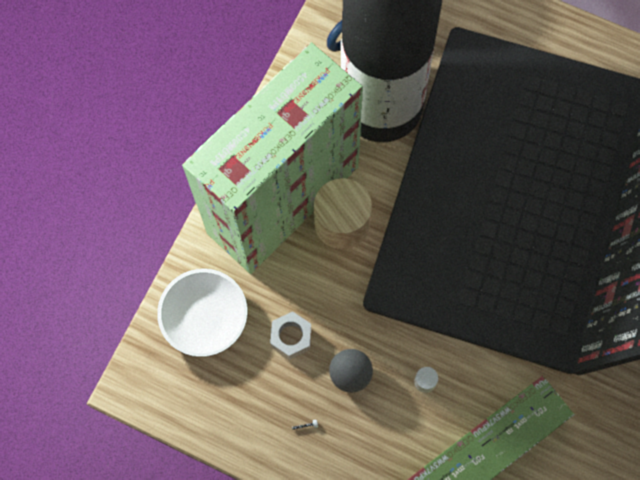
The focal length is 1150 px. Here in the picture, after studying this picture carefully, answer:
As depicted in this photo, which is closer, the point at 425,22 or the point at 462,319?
the point at 425,22

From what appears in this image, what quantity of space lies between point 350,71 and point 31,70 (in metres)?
0.978

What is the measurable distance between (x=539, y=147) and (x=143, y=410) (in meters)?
0.487

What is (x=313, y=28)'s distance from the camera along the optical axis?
1.259m

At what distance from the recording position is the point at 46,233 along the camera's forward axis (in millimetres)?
1836

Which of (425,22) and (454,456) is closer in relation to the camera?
(425,22)

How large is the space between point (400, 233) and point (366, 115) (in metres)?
0.125

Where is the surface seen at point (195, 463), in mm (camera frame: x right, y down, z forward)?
(-187, 335, 1727)

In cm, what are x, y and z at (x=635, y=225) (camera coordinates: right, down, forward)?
(30.5, -1.4, 111.1)

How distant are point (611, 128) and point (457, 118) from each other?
16.1 centimetres

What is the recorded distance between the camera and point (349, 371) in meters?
1.104

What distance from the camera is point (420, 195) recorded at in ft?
3.898

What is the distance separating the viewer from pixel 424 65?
107.5 centimetres

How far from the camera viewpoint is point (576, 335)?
1143mm

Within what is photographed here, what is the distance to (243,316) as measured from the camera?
44.83 inches

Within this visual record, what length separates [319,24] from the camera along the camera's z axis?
1.260 metres

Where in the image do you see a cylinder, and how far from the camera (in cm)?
(342, 213), 113.8 cm

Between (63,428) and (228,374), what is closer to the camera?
(228,374)
